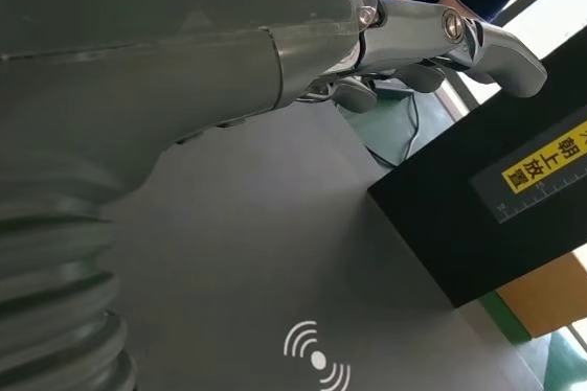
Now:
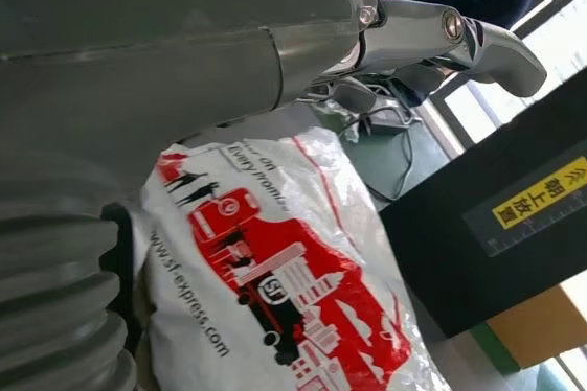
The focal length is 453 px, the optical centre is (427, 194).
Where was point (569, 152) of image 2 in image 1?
[583, 110]
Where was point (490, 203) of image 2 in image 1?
[499, 166]
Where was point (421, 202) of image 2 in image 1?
[424, 167]
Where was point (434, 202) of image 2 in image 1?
[440, 166]
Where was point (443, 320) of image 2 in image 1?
[450, 288]
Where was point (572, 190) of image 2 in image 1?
out of view
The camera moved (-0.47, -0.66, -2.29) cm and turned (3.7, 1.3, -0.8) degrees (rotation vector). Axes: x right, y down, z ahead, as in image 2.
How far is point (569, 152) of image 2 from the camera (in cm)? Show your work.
Match in image 1: (583, 110)
Lens distortion: small
With the camera's turn undone = (583, 110) rotated by (-3.7, -1.3, 0.8) degrees = (571, 143)
Disparity in y = 143 - 152 = -9 px, too small to triangulate
Estimated depth: about 39.1 cm
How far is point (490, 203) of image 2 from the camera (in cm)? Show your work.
Match in image 1: (499, 166)
Lens distortion: small
With the camera's turn undone = (499, 166) rotated by (-3.7, -1.3, 0.8) degrees = (489, 196)
Disparity in y = 196 - 203 = -7 px, too small to triangulate
Estimated depth: about 42.8 cm
